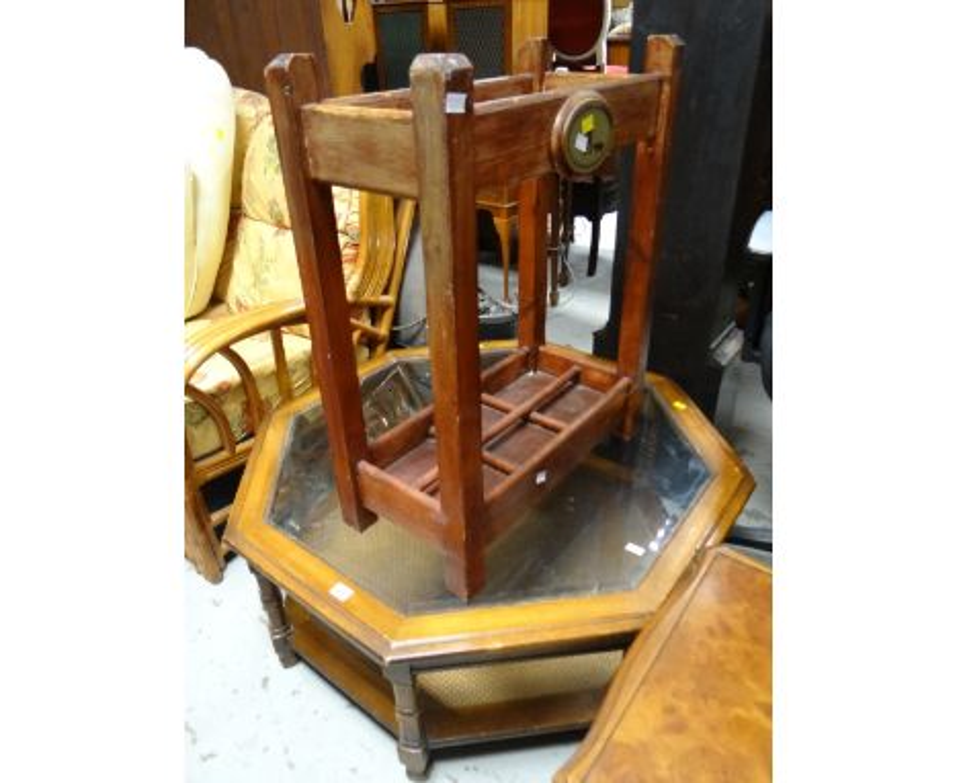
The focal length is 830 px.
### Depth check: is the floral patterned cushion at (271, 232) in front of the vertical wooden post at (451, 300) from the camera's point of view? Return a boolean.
false

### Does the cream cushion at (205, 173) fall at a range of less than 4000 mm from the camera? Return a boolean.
true

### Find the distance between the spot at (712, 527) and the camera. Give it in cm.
114.2

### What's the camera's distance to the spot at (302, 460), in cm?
131.3

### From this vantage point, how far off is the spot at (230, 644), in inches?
57.9

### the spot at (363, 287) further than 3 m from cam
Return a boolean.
false

